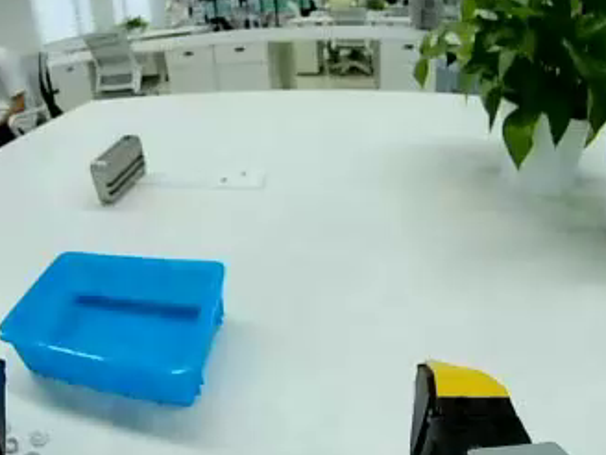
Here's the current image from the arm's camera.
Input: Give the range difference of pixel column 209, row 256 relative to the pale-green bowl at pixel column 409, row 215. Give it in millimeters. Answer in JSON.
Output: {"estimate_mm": null}
